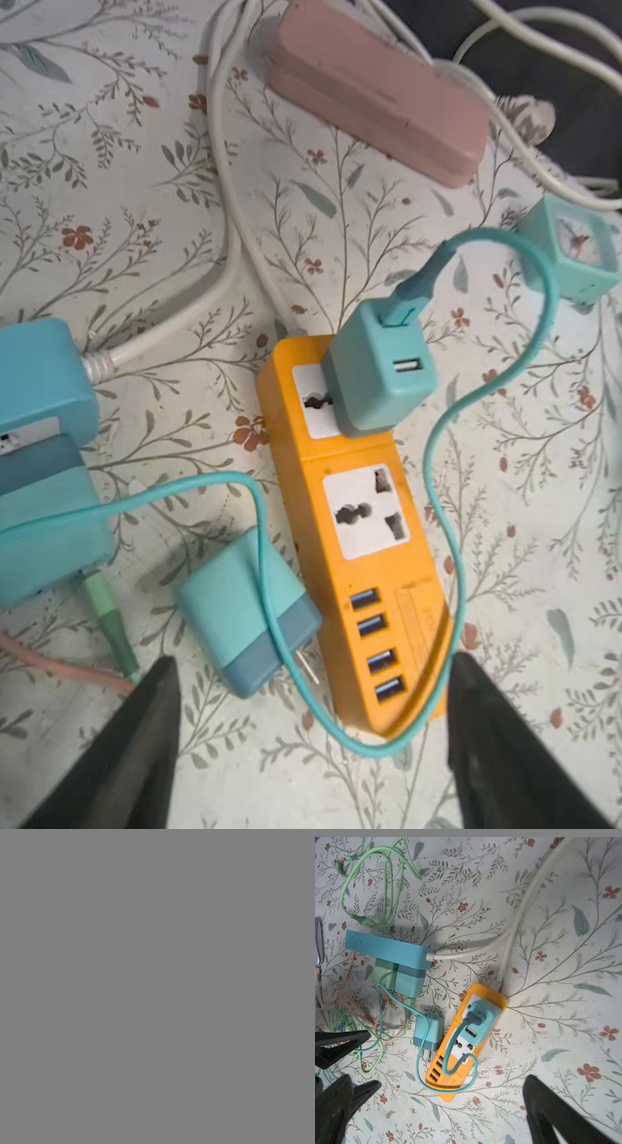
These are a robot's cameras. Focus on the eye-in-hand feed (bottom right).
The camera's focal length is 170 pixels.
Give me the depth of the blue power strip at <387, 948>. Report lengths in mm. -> About 241 millimetres.
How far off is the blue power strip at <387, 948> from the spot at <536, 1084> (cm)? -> About 23.7 centimetres.
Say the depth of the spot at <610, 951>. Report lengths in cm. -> About 21.3 centimetres.
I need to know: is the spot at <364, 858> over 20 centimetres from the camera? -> Yes.
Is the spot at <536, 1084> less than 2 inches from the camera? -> No.
